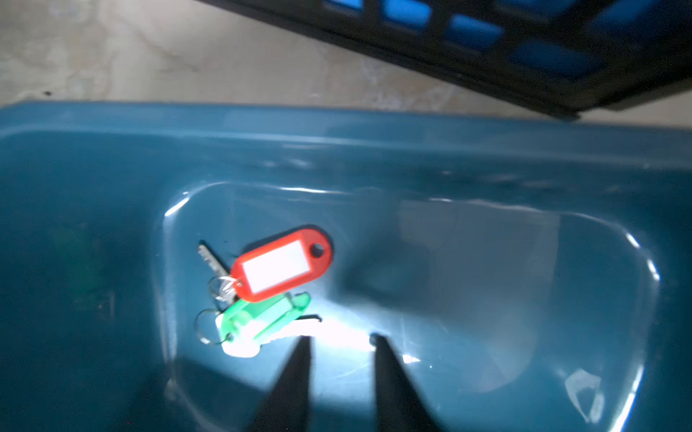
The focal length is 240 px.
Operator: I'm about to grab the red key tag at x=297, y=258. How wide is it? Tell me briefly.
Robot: About 0.9 in, judging by the image.
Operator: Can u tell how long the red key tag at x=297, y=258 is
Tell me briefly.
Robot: Roughly 2.0 in at its longest.
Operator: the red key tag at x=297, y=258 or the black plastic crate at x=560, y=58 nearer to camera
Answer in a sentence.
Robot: The black plastic crate is nearer.
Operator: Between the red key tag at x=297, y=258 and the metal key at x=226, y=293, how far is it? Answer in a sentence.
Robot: It comes to 1.6 in.
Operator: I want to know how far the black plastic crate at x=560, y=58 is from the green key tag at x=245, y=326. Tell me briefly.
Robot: Around 6.0 in.
